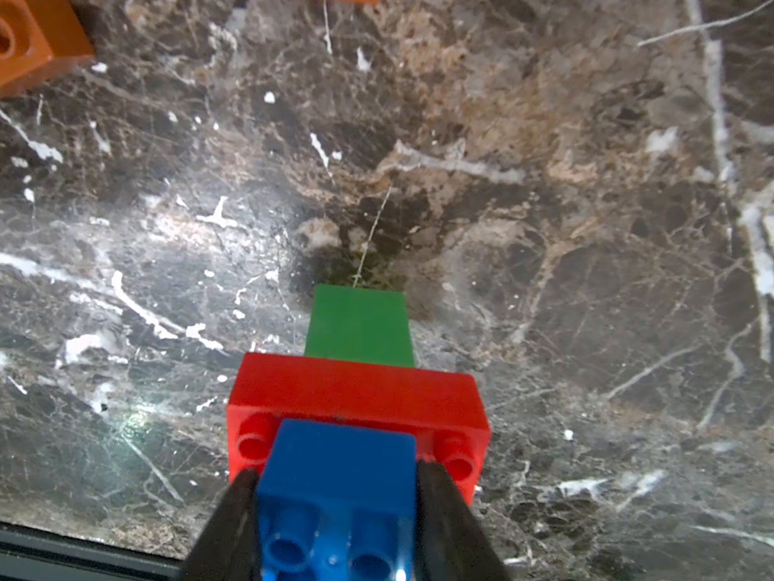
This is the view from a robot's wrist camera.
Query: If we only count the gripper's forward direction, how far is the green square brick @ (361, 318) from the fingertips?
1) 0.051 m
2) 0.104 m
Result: 1
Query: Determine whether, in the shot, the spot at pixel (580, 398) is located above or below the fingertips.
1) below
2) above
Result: 2
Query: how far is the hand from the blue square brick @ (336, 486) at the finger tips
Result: 0.012 m
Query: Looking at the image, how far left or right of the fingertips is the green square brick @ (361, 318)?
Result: 0.005 m right
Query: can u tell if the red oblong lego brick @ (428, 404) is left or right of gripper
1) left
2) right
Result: 2
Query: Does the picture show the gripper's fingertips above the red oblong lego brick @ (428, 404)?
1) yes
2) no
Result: 2
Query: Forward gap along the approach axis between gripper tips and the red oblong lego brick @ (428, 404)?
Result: 0.016 m
